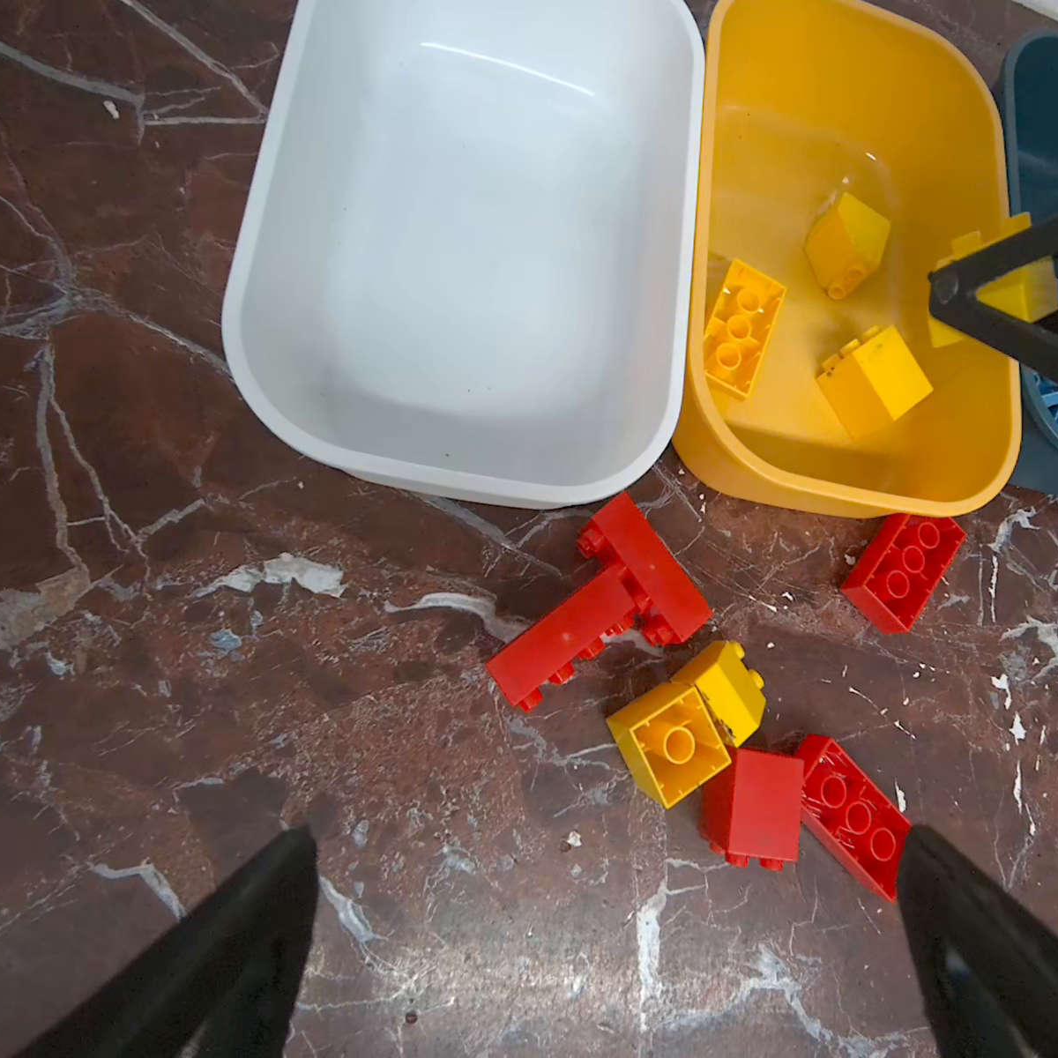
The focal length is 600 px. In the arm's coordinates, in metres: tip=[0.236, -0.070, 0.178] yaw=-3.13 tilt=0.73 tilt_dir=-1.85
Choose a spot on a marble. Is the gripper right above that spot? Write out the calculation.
Marble: at (124, 644)
Where the gripper would land: (501, 749)
Error right in the image ≈ -0.146 m
Error up in the image ≈ 0.042 m
Image right, in the arm's axes = (cos(yaw), sin(yaw)) = (cos(-3.13), sin(-3.13)) = (-1.000, -0.012)
Image up, in the arm's axes = (-sin(yaw), cos(yaw)) = (0.012, -1.000)
Move = error right · image right + error up · image up = -0.146 · (-1.000, -0.012) + 0.042 · (0.012, -1.000) = (0.147, -0.040) m
New position = tip + move = (0.236, -0.070) + (0.147, -0.040) = (0.383, -0.110) m
Distance to move = √(0.147² + (-0.040)²) = 0.152 m
Lined up (within 0.02 m)? 0.152 ≥ 0.02, so no
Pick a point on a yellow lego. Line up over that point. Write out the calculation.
Yellow lego: at (665, 733)
Where the gripper would land: (501, 749)
Error right in the image ≈ 0.060 m
Error up in the image ≈ 0.008 m
Image right, in the arm's axes = (cos(yaw), sin(yaw)) = (cos(-3.13), sin(-3.13)) = (-1.000, -0.012)
Image up, in the arm's axes = (-sin(yaw), cos(yaw)) = (0.012, -1.000)
Move = error right · image right + error up · image up = 0.060 · (-1.000, -0.012) + 0.008 · (0.012, -1.000) = (-0.060, -0.009) m
New position = tip + move = (0.236, -0.070) + (-0.060, -0.009) = (0.176, -0.079) m
Distance to move = √((-0.060)² + (-0.009)²) = 0.061 m
Lined up before the move (within 0.02 m)? 0.061 ≥ 0.02, so no
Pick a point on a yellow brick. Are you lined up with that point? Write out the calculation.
Yellow brick: at (870, 380)
Where the gripper would land: (501, 749)
Error right in the image ≈ 0.175 m
Error up in the image ≈ 0.162 m
Image right, in the arm's axes = (cos(yaw), sin(yaw)) = (cos(-3.13), sin(-3.13)) = (-1.000, -0.012)
Image up, in the arm's axes = (-sin(yaw), cos(yaw)) = (0.012, -1.000)
Move = error right · image right + error up · image up = 0.175 · (-1.000, -0.012) + 0.162 · (0.012, -1.000) = (-0.173, -0.164) m
New position = tip + move = (0.236, -0.070) + (-0.173, -0.164) = (0.063, -0.234) m
Distance to move = √((-0.173)² + (-0.164)²) = 0.238 m
Lined up (within 0.02 m)? 0.238 ≥ 0.02, so no
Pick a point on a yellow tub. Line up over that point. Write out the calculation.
Yellow tub: at (847, 100)
Where the gripper would land: (501, 749)
Error right in the image ≈ 0.183 m
Error up in the image ≈ 0.326 m
Image right, in the arm's axes = (cos(yaw), sin(yaw)) = (cos(-3.13), sin(-3.13)) = (-1.000, -0.012)
Image up, in the arm's axes = (-sin(yaw), cos(yaw)) = (0.012, -1.000)
Move = error right · image right + error up · image up = 0.183 · (-1.000, -0.012) + 0.326 · (0.012, -1.000) = (-0.179, -0.328) m
New position = tip + move = (0.236, -0.070) + (-0.179, -0.328) = (0.057, -0.398) m
Distance to move = √((-0.179)² + (-0.328)²) = 0.374 m
Lined up before the move (within 0.02 m)? 0.374 ≥ 0.02, so no
